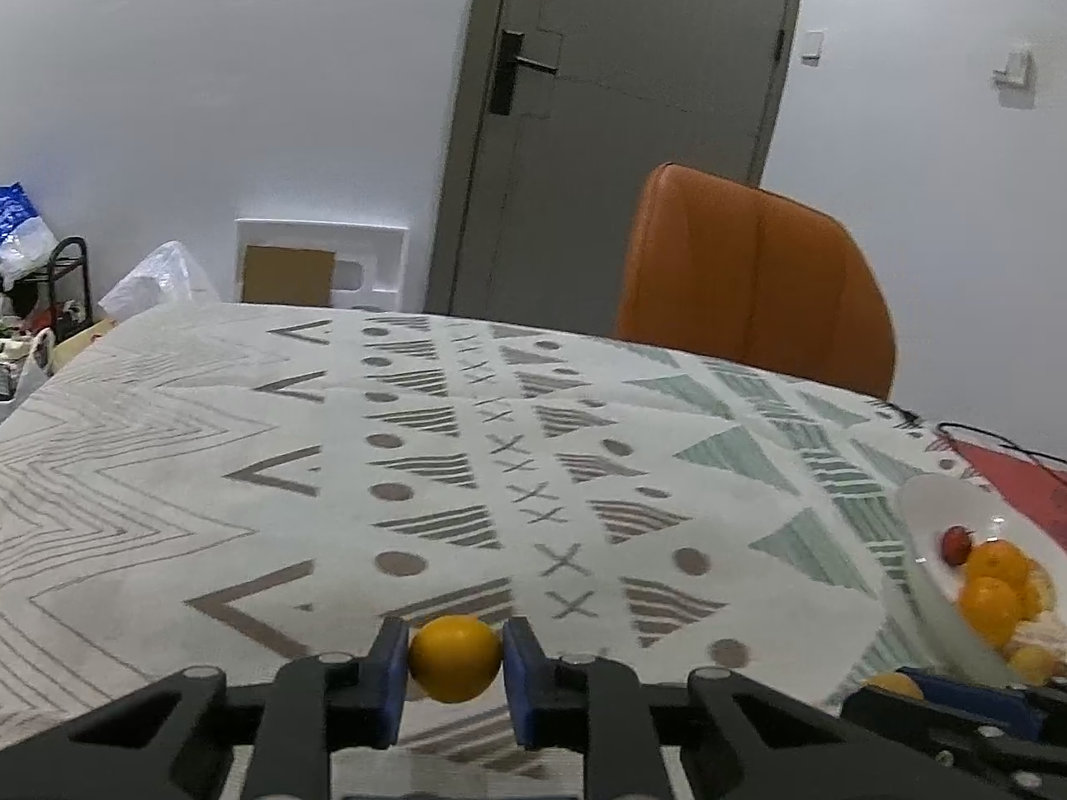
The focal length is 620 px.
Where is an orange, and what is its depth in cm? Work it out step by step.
Location: (453, 651)
Edges: (420, 687), (489, 628)
Size in pixels = √((489 − 420)² + (687 − 628)²) = 91 px
Actual size ≈ 2.0 cm
Depth = focal length × actual size ÷ size in pixels = 620 × 2.0 ÷ 91 = 13.6 cm
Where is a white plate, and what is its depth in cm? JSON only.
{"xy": [929, 503], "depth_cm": 29.2}
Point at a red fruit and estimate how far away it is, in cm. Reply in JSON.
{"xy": [957, 540], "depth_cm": 27.8}
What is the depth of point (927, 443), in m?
0.42
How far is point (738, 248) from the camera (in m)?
0.69
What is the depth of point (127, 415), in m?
0.29
